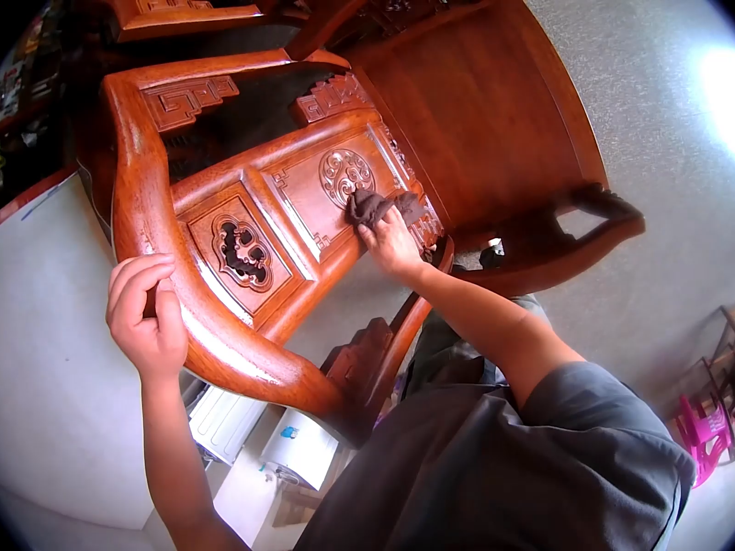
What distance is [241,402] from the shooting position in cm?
189.1

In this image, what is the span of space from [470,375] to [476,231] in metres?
0.46

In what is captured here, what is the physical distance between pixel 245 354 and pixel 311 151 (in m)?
0.35

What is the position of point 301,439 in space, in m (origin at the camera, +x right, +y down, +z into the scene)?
(-0.459, 1.110, 1.660)

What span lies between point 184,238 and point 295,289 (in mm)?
175

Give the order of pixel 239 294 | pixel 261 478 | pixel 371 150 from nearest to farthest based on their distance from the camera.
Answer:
pixel 239 294 → pixel 371 150 → pixel 261 478

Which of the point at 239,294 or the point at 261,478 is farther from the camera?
the point at 261,478

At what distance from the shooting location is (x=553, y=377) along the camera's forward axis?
214mm

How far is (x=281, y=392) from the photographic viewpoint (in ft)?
1.03

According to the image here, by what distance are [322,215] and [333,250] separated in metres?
0.06

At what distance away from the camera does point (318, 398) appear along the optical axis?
34.9 centimetres

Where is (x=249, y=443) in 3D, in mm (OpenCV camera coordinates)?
(-985, 1374, 1895)

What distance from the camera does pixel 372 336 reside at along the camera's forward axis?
1.581ft

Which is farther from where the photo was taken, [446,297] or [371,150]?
[371,150]

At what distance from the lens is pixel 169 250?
0.816 feet

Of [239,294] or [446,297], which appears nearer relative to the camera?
[239,294]

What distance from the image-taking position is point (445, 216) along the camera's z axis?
0.77 m

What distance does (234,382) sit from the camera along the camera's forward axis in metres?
0.28

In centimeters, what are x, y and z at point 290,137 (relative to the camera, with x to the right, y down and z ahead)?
(-13.2, -23.6, 43.1)

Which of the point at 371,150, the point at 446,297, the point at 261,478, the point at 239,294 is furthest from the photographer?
the point at 261,478

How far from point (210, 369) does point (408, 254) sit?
353 millimetres

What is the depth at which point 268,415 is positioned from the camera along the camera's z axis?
203.1cm

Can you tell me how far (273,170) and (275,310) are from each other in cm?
21.6
